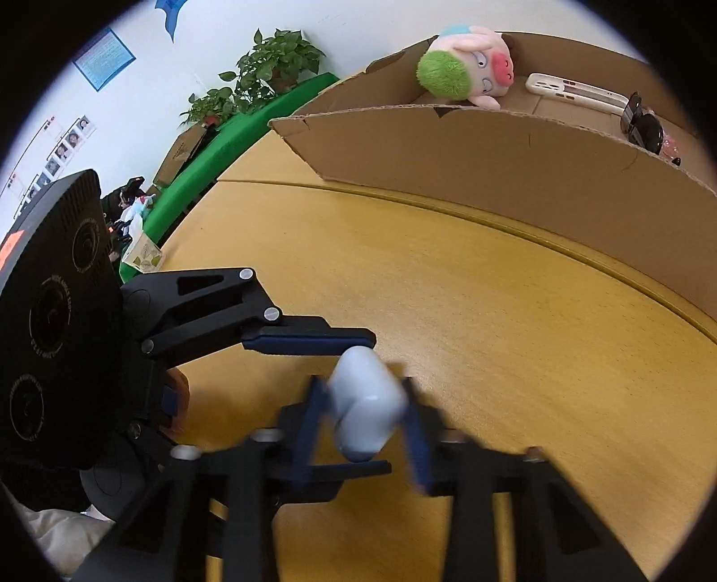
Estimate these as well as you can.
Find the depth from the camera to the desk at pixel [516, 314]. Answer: That's 12.5 centimeters.
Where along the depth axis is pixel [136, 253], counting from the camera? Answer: The camera is 35.7 centimeters from pixel [136, 253].
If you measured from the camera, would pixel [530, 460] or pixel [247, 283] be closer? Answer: Pixel [530, 460] is nearer the lens.
